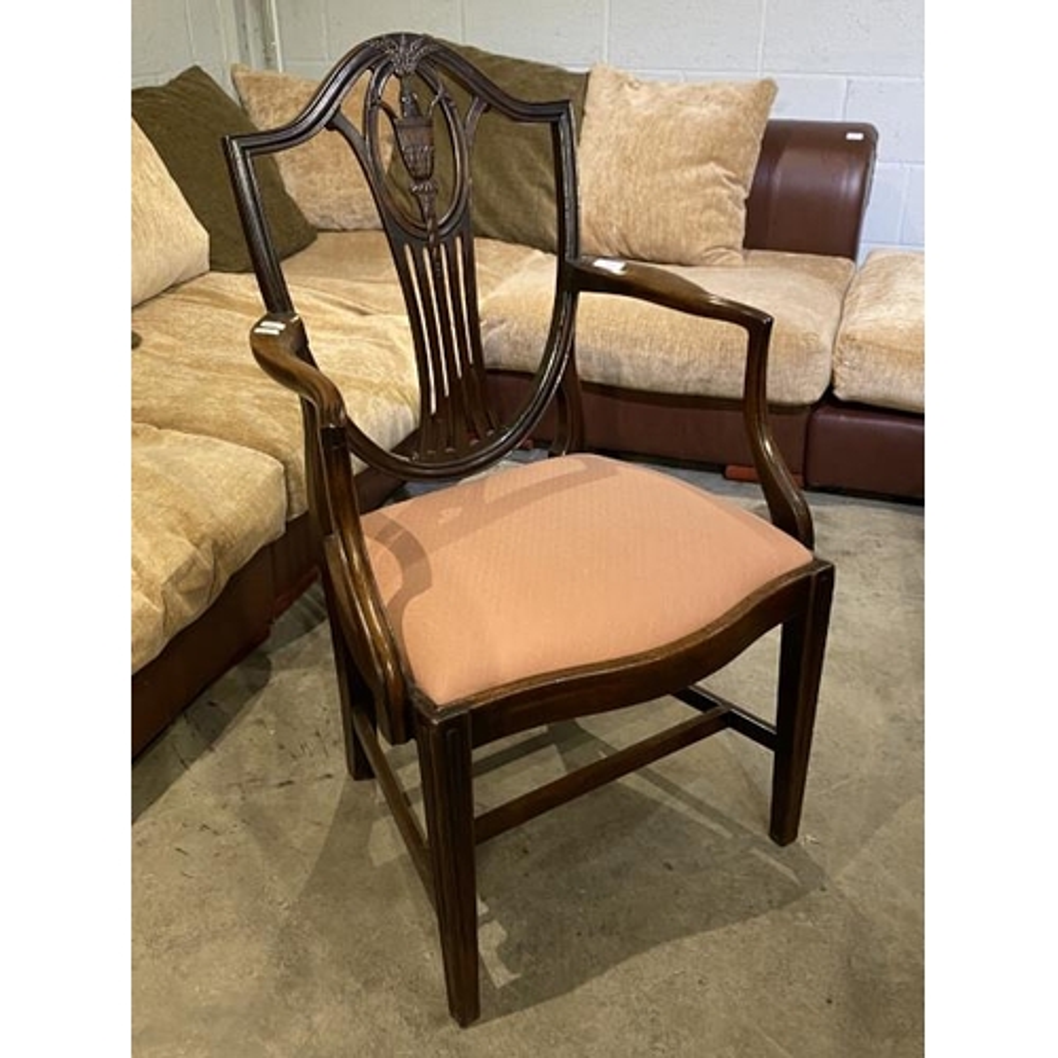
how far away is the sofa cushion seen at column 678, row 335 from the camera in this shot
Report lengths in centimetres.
Approx. 276.7 cm
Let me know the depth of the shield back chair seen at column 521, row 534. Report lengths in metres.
Approx. 1.952 m
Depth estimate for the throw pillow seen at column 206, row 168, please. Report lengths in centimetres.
Approx. 297.8 cm
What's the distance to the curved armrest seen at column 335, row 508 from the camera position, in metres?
Approx. 1.785 m
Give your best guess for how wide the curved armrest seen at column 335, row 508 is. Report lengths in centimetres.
Approx. 4.5 cm
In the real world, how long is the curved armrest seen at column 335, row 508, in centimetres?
Approx. 45.8 cm
